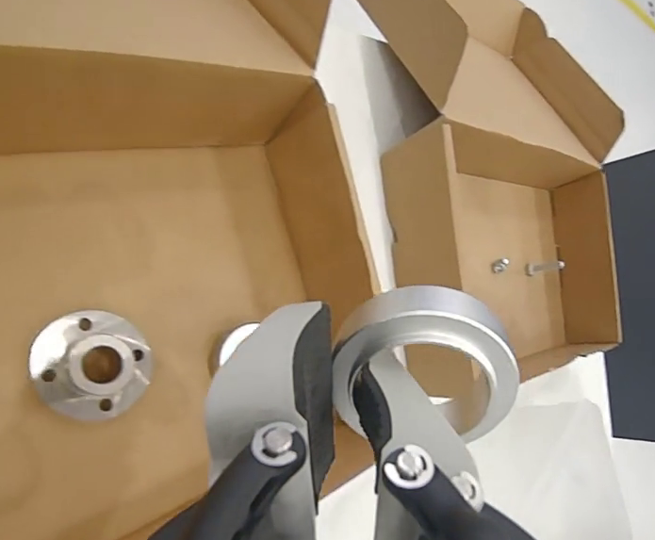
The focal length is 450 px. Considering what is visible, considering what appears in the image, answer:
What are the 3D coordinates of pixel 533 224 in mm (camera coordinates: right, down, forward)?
(251, -55, 552)

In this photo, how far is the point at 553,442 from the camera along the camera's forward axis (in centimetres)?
35.3

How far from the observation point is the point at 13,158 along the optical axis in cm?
22.9

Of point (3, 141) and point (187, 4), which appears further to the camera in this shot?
point (187, 4)

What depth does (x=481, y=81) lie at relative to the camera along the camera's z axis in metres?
0.479

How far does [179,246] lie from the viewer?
0.273 m

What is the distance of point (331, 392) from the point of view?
0.119 metres

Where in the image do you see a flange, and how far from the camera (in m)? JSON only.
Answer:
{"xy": [91, 366], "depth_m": 0.218}

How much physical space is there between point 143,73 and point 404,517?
8.83 inches

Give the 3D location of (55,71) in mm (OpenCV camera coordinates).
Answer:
(-114, -83, 202)

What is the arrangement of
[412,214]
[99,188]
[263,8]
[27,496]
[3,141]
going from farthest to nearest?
1. [412,214]
2. [263,8]
3. [99,188]
4. [3,141]
5. [27,496]

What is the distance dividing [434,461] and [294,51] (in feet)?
0.857

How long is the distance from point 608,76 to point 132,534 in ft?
12.194

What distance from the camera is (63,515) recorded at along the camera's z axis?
20.7cm

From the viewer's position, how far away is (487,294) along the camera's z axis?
0.473 metres

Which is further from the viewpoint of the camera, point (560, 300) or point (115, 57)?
point (560, 300)

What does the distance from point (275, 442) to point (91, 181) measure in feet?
0.726

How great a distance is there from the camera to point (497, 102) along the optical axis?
0.461m
